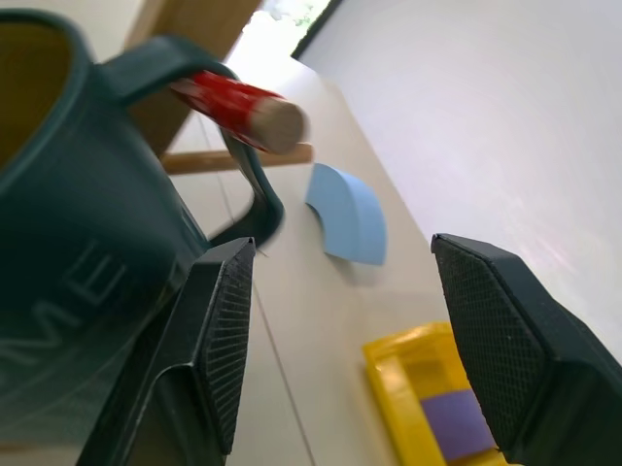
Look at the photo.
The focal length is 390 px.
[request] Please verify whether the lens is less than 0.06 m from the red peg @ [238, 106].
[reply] No.
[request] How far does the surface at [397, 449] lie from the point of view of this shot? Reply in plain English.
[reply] About 0.326 m from the camera.
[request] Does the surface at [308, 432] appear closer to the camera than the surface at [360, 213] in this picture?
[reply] Yes.
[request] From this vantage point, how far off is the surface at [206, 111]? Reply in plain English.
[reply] It's 0.090 m away.
